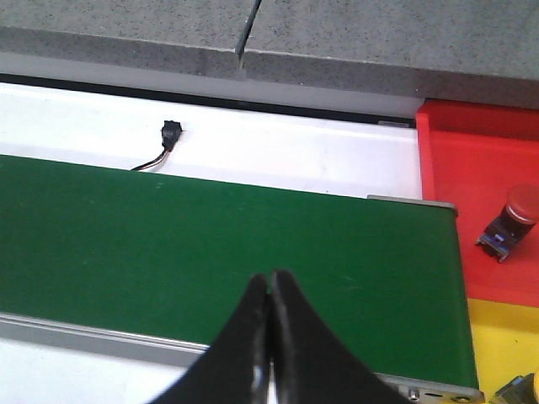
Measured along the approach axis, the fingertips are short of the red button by 24.0 cm.
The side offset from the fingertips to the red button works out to 21.6 cm right.
